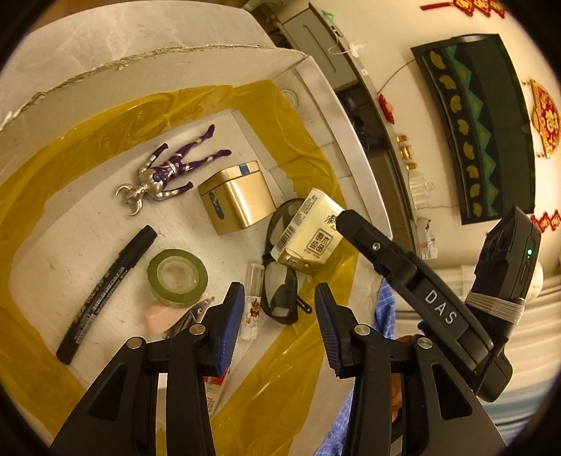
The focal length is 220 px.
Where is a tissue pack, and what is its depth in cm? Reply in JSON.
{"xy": [309, 235], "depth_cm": 19.7}
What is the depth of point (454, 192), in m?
1.30
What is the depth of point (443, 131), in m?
1.10
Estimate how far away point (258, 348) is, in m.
0.21
